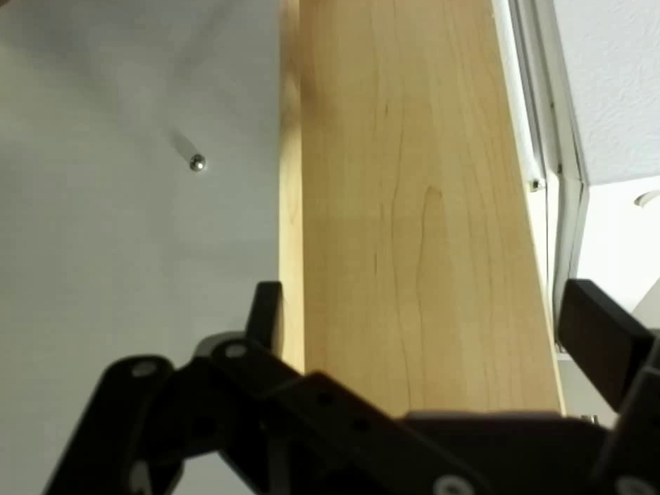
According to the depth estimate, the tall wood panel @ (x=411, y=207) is 24.7 cm from the camera.
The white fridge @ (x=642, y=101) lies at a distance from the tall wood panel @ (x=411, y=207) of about 12.6 cm.
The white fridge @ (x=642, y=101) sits 25.5 cm from the camera.
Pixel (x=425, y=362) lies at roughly 22.2 cm from the camera.
